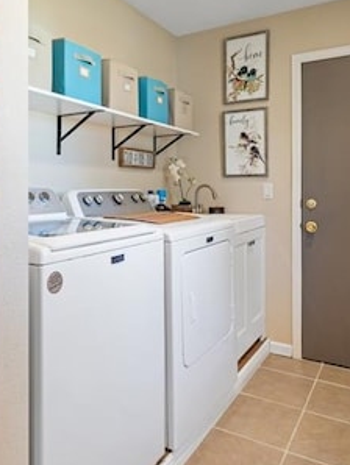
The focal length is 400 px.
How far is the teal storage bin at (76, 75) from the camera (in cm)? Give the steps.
Opposite edges: (53, 39), (100, 104)
True span ≈ 38.6 cm
Span in the image = √((100 − 53)² + (104 − 39)²) = 80 px
Distance from the camera = focal length × true span / span in the image = 400 × 38.6 / 80 = 193.0 cm
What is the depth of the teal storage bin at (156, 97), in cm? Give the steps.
Opposite edges: (154, 78), (154, 121)
True span ≈ 27.1 cm
Span in the image = 121 − 78 = 43 px
Distance from the camera = focal length × true span / span in the image = 400 × 27.1 / 43 = 252.1 cm
